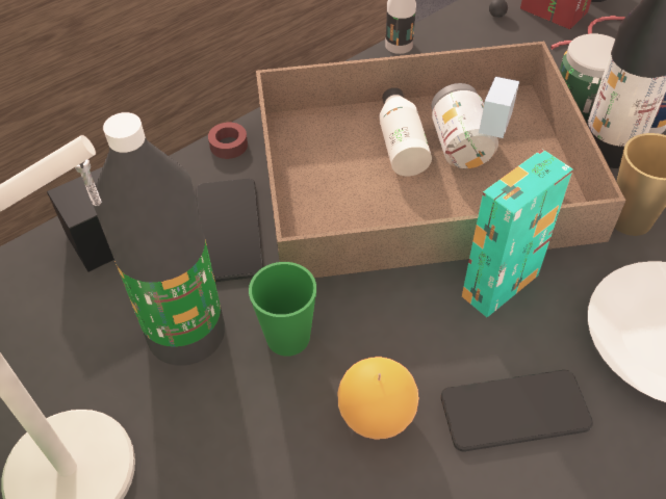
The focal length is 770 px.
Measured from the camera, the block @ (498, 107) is 36.2 in away.
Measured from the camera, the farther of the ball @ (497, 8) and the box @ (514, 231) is the ball.
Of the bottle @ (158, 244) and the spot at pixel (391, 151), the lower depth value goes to the bottle @ (158, 244).
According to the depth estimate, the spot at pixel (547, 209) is 30.9 in from the camera.
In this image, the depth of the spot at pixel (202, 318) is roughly 31.0 in.
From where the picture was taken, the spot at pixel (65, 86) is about 49.8 in away.
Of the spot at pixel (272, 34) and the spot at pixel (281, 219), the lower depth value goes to the spot at pixel (281, 219).
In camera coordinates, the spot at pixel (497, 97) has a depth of 36.8 in.
